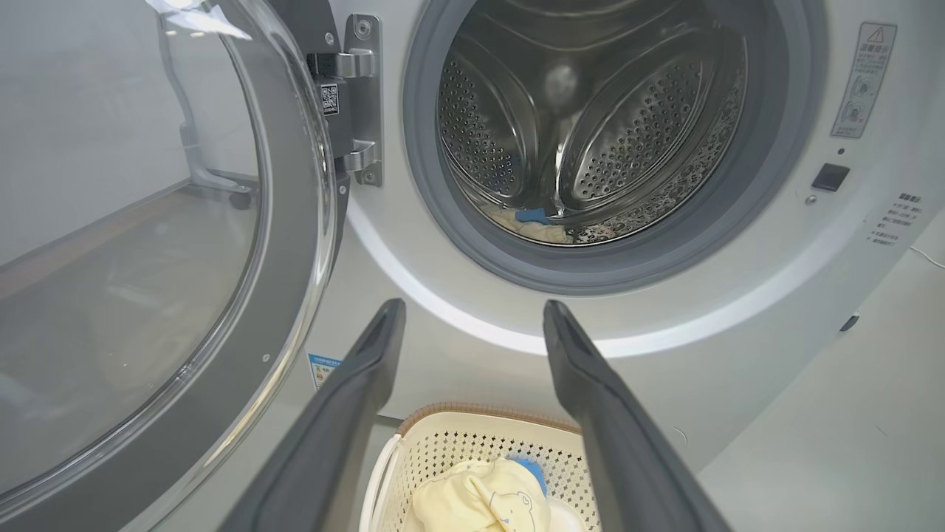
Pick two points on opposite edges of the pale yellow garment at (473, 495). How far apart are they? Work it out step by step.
Actual span: about 16.4 cm
Edge pixels: (413, 495), (543, 495)
Span in the image = 543 - 413 = 130 px
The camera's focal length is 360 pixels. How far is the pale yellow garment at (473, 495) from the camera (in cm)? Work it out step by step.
Distance = focal length * actual span / span in the image = 360 * 16.4 / 130 = 45.4 cm
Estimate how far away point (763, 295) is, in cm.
35.6
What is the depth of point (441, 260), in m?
0.405
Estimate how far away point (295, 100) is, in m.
0.156
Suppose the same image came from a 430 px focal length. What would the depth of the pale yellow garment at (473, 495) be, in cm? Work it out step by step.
Distance = focal length * actual span / span in the image = 430 * 16.4 / 130 = 54.2 cm
